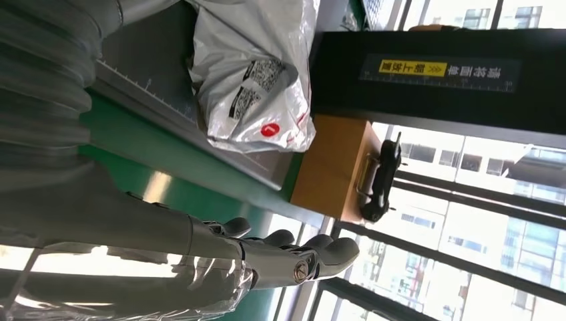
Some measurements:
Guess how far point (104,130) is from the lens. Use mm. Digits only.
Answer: 237
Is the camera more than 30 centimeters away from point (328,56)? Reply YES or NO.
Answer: YES.
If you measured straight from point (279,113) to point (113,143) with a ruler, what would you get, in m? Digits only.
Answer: 0.147
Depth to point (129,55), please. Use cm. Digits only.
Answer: 21.5
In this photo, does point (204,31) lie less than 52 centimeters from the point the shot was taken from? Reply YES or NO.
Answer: YES.
